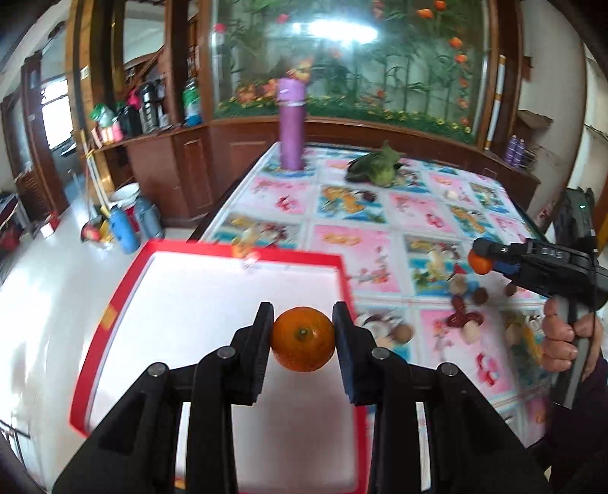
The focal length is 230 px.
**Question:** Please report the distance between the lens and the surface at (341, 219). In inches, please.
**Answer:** 15.4 in

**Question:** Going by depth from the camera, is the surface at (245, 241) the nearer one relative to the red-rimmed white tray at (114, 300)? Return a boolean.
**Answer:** false

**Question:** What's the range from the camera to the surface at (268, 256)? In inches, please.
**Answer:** 11.2 in

